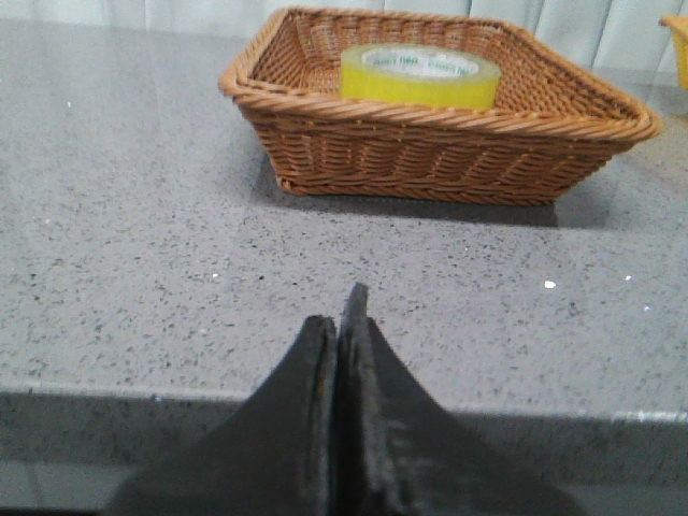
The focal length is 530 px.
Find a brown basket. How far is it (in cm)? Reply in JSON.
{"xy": [431, 162], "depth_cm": 29.1}
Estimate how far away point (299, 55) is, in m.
0.522
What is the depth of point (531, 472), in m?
0.194
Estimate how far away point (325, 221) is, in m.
0.292
